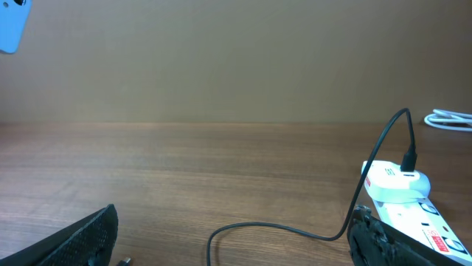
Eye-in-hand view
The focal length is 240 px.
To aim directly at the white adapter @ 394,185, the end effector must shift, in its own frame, down.
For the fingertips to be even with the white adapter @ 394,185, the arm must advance 17 centimetres.
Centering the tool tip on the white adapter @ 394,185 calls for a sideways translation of 20 centimetres right.
